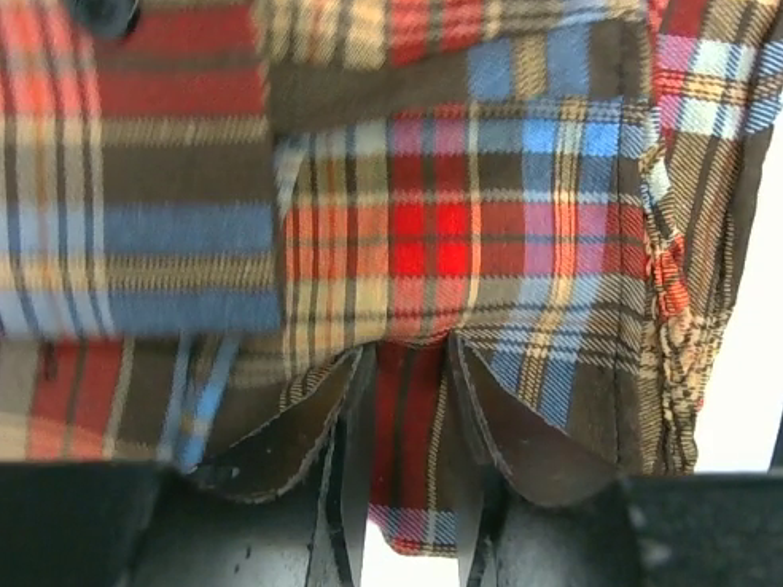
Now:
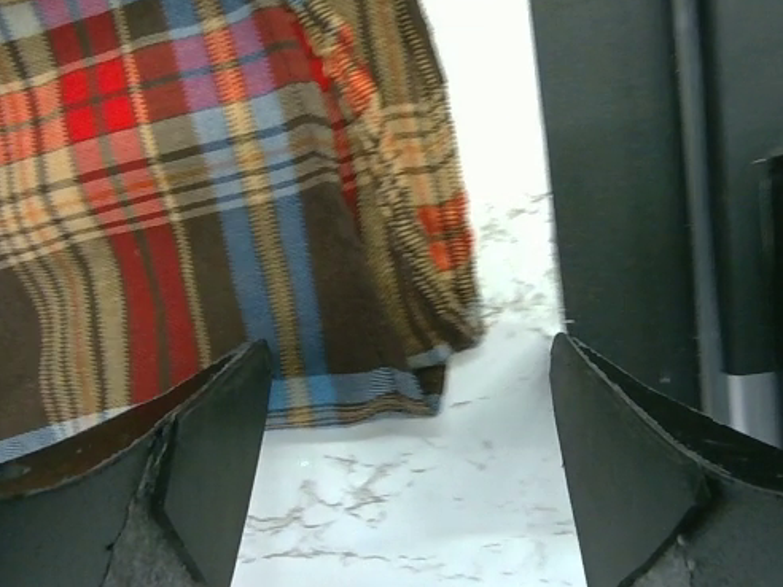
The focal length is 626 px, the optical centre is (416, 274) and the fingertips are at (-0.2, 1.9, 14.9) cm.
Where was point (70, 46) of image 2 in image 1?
[411, 177]
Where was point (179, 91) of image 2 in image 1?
[519, 253]
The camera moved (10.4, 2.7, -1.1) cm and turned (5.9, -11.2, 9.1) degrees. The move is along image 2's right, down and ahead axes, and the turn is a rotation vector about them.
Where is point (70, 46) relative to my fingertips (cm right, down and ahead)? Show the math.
Same point in image 1: (411, 177)
Lens distortion: small
Corrected for the turn = (411, 177) rotated by (-5.9, 11.2, -9.1) degrees = (523, 233)
Shift in x = 523 - 70 = 453 px
Pixels from centre = 523 - 416 = 107 px
Depth = (focal length * move right - pixels from centre * move ahead) / shift = (626 * 10.4 - 107 * (-1.1)) / 453 = (6510.4 - (-117.7)) / 453 = 6628.1 / 453 = 14.6 cm
Right of the camera ~ -8.2 cm
Down from the camera ~ -5.4 cm
Offset = (right, down, depth) - fingertips = (-8.2, -5.4, 14.6) - (-0.2, 1.9, 14.9) = (-8.0, -7.3, -0.3) cm
Would closing now pinch that exact spot? no
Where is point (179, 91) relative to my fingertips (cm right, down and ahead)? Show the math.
Same point in image 1: (519, 253)
Lens distortion: small
Corrected for the turn = (519, 253) rotated by (-5.9, 11.2, -9.1) degrees = (651, 291)
Shift in x = 651 - 179 = 472 px
Pixels from centre = 651 - 416 = 235 px
Depth = (focal length * move right - pixels from centre * move ahead) / shift = (626 * 10.4 - 235 * (-1.1)) / 472 = (6510.4 - (-258.5)) / 472 = 6768.9 / 472 = 14.3 cm
Right of the camera = (x - centre x) * depth / focal length = (179 - 416) * 14.3 / 626 = -5.4 cm
Down from the camera = (y - centre y) * depth / focal length = (91 - 274) * 14.3 / 626 = -4.2 cm
Offset = (right, down, depth) - fingertips = (-5.4, -4.2, 14.3) - (-0.2, 1.9, 14.9) = (-5.2, -6.1, -0.6) cm
Would closing now pinch that exact spot? no
